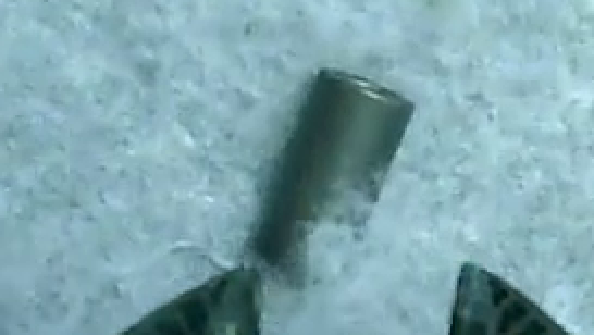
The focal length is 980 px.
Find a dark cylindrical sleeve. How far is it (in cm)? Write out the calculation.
Location: (340, 157)
Endpoints: (279, 156), (377, 198)
Apparent size = √((377 - 279)² + (198 - 156)²) = 107 px
True size ≈ 1.9 cm
Depth = focal length · true size / apparent size = 980 · 1.9 / 107 = 17.4 cm
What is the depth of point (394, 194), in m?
0.182
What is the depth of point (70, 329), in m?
0.185
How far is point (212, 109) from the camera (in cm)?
18.0
